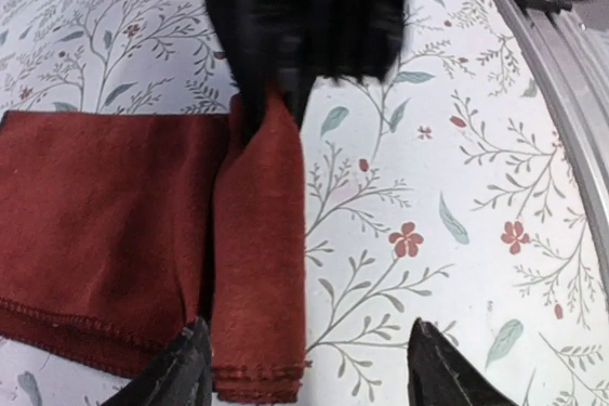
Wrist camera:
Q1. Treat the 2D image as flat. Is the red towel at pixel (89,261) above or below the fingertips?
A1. above

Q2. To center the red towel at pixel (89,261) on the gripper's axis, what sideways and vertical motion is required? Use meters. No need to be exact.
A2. left 0.11 and down 0.03

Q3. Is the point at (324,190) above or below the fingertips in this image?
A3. above

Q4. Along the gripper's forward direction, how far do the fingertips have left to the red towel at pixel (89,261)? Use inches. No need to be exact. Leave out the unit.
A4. 2

